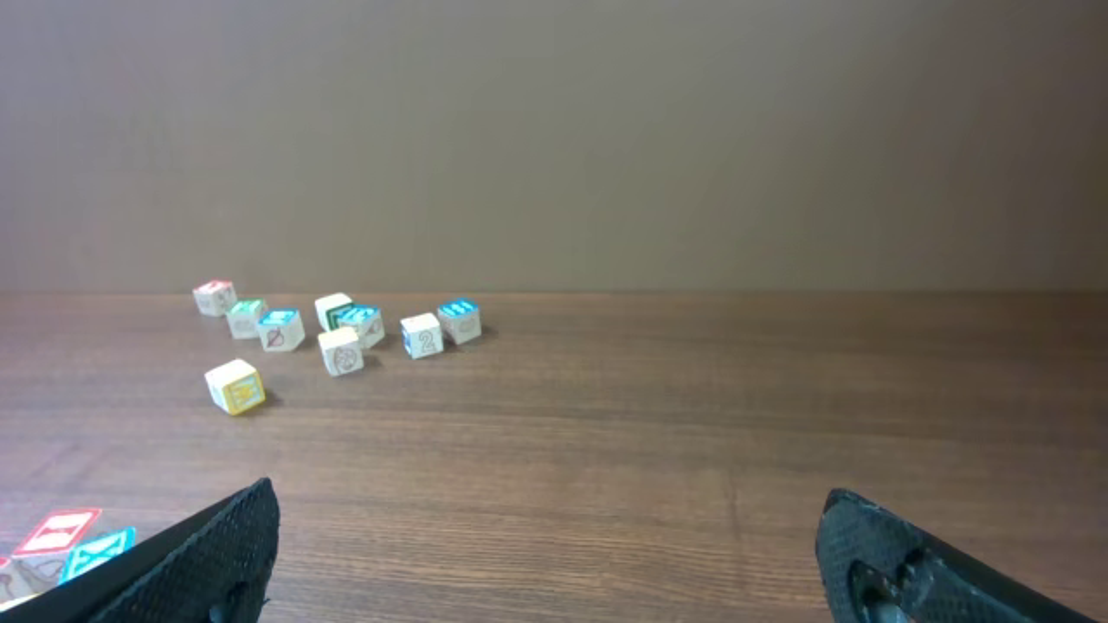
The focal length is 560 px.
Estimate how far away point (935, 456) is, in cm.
36.6
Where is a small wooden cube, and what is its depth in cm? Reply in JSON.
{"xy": [359, 317], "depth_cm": 53.4}
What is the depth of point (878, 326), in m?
0.528
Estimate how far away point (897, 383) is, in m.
0.442
